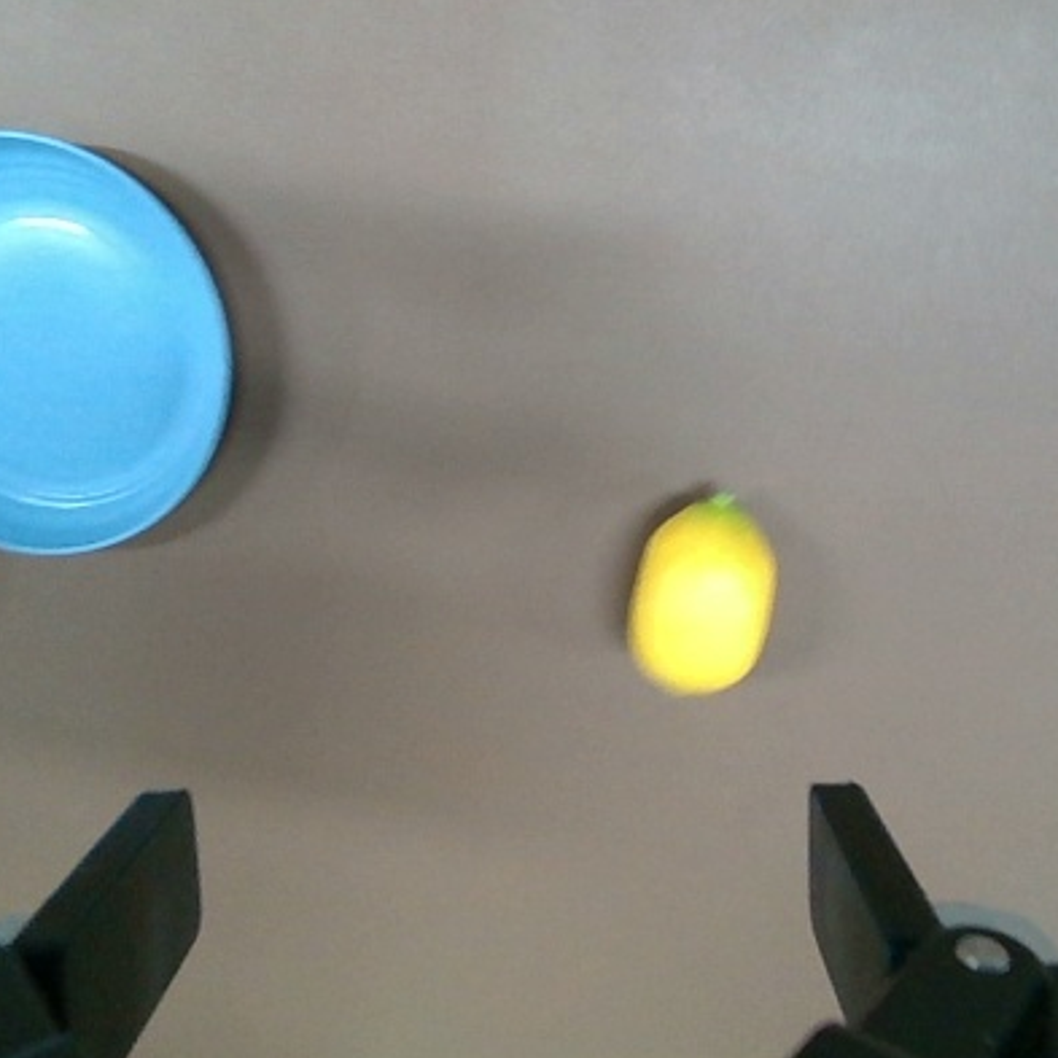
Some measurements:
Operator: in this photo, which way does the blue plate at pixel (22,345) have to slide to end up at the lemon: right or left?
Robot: Right.
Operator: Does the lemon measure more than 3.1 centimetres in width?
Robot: Yes.
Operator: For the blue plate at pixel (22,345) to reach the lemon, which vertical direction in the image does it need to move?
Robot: Down.
